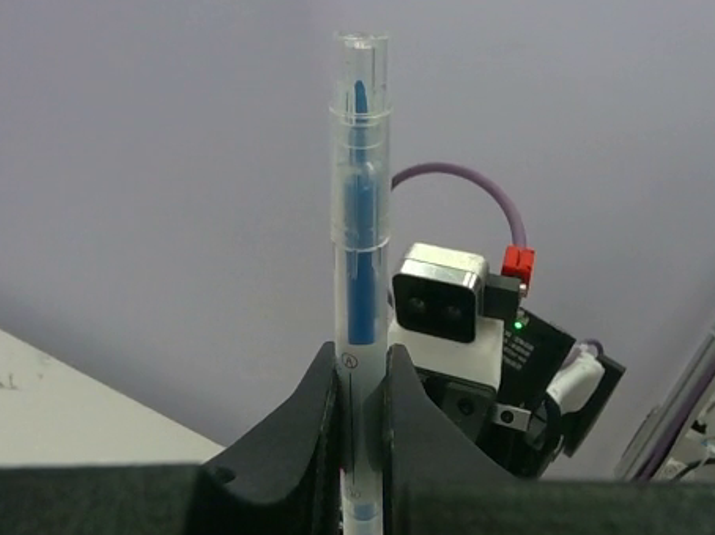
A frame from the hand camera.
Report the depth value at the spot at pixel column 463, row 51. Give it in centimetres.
71.9 centimeters
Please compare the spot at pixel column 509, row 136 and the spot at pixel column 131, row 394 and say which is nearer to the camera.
the spot at pixel column 509, row 136
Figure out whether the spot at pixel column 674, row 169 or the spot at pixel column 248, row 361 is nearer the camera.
the spot at pixel column 674, row 169
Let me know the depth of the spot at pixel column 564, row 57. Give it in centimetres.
69.9 centimeters
